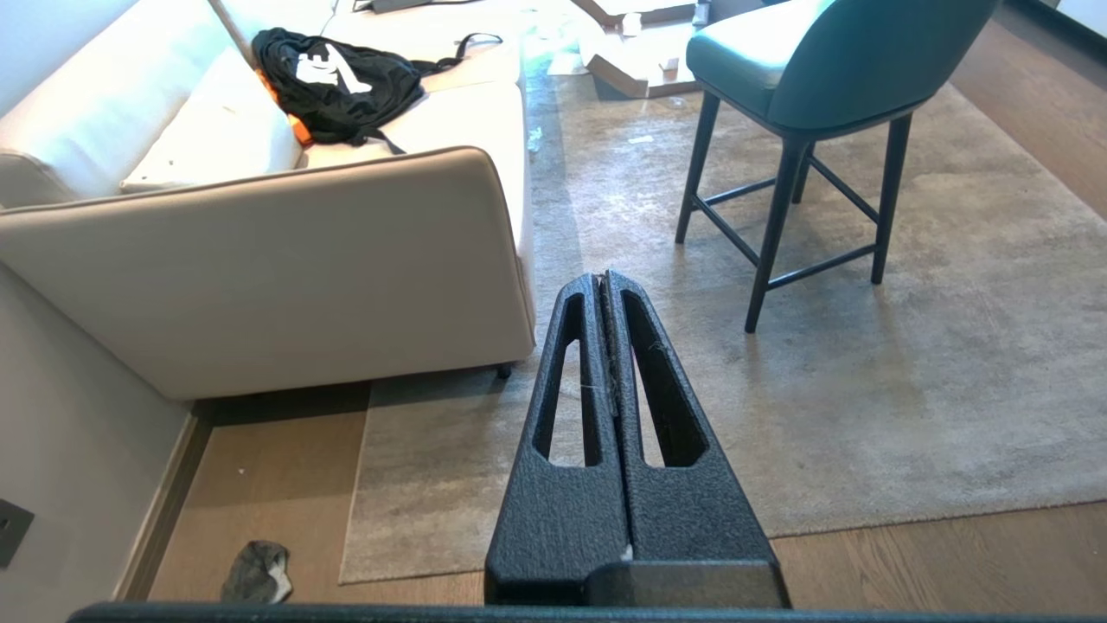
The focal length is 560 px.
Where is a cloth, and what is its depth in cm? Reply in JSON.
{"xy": [258, 571], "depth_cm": 111.4}
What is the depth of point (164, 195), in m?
0.867
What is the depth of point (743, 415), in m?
1.235
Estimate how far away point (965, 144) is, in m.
1.763
